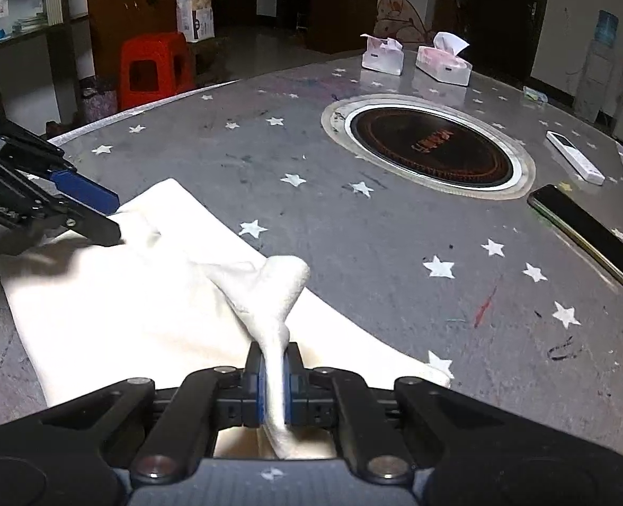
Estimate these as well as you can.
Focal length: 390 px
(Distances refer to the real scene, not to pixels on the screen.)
<question>Based on this photo, what's the distance between the point at (570, 226) and the point at (85, 133)? Reply in plain English.</question>
<answer>Somewhere around 61.0 centimetres.</answer>
<question>Based on this photo, what's the distance between the point at (139, 10) and the point at (459, 389)? Reply in plain English.</question>
<answer>Somewhere around 238.0 centimetres.</answer>
<question>Based on this photo, what's the distance between the point at (84, 26) and the point at (544, 249)? Reply in plain English.</question>
<answer>Somewhere around 212.4 centimetres.</answer>
